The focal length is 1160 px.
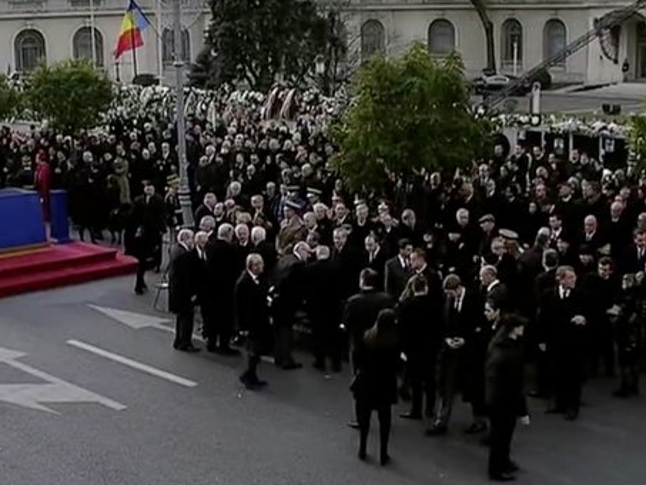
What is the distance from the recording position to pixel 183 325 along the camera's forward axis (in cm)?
1308

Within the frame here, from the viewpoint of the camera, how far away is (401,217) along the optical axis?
1410cm

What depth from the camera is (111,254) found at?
697 inches

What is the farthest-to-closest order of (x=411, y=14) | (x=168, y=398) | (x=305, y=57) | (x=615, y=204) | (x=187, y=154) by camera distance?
(x=411, y=14) > (x=305, y=57) > (x=187, y=154) > (x=615, y=204) > (x=168, y=398)

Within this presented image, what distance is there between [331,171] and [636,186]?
4.74 m

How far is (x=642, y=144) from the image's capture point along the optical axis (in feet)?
44.4

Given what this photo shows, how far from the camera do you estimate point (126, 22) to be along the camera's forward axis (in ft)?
88.6

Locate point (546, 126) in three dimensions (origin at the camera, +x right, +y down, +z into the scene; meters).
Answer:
(4.49, -2.33, 23.41)

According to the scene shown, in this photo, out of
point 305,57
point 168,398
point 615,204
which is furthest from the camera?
point 305,57

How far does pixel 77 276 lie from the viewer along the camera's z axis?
55.0 feet

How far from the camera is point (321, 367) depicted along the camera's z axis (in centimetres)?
1233

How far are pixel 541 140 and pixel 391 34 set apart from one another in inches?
822

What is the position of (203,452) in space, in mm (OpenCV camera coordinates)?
(-1021, 1793, 9898)

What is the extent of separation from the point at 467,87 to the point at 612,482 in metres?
8.62

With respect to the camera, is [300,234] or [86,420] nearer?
[86,420]

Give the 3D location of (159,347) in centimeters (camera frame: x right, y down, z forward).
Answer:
(-188, 120, 1329)

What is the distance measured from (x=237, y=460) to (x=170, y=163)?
12686 millimetres

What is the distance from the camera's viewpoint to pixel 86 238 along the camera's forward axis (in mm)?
19900

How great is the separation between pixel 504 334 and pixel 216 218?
6.59m

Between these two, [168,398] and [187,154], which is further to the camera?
[187,154]

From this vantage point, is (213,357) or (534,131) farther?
(534,131)

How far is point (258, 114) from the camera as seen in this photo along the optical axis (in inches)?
1119

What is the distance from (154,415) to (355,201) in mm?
5733
